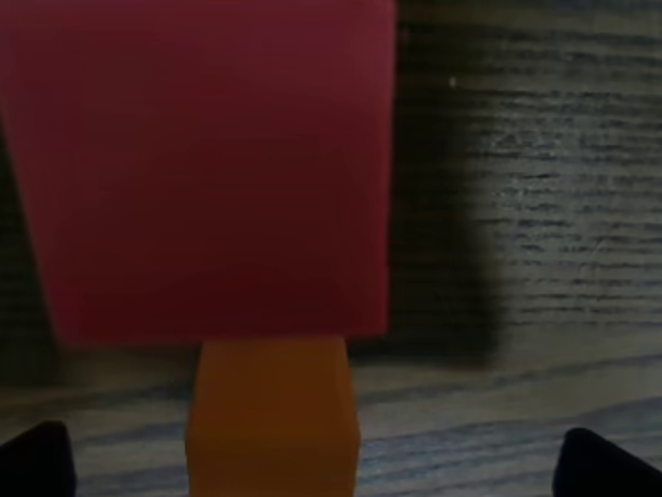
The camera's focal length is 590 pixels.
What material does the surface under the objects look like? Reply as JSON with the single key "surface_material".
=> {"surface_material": "wood"}
Find the real distance, not the image one, between the orange cube at x=271, y=461 and pixel x=641, y=73. (Unit: inches) Number only.
=> 3.2
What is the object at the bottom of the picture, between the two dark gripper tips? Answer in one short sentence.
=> It is a plain orange block.
How far into the scene is pixel x=2, y=160, counting from the camera? (Unit: inches) Number only.
=> 3.5
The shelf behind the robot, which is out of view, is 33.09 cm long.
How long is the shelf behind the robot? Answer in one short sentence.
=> The shelf behind the robot is 33.09 cm long.
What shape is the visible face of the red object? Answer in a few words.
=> Roughly square
